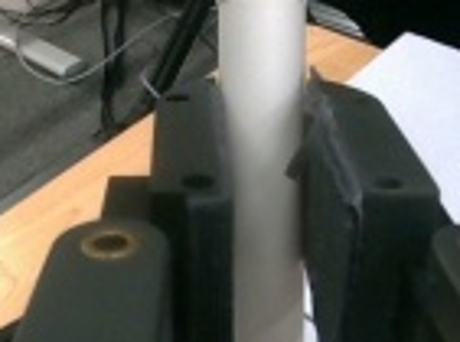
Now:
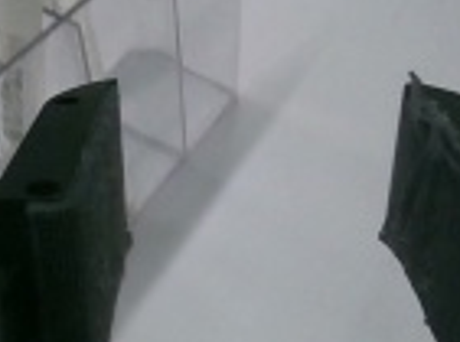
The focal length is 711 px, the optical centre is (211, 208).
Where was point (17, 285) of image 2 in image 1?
on the gripper
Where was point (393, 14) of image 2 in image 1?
out of view
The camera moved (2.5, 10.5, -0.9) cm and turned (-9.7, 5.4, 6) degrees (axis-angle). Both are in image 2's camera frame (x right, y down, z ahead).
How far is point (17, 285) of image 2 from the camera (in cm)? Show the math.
Same point in image 1: it moves with the camera, so can't triangulate
Depth by eye ≈ 8.6 cm
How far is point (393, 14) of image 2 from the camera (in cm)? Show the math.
Same point in image 1: out of view, so can't triangulate
Depth by eye ≈ 32.7 cm
